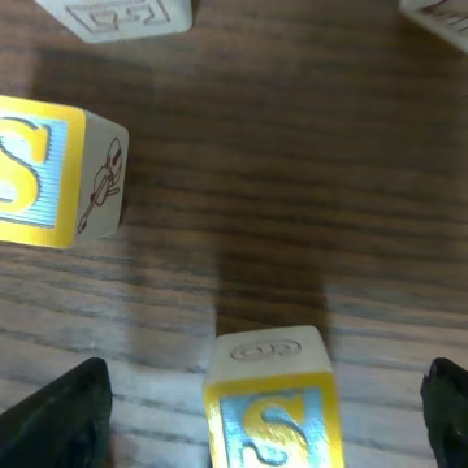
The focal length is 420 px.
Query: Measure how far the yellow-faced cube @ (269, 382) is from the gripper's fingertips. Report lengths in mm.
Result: 4 millimetres
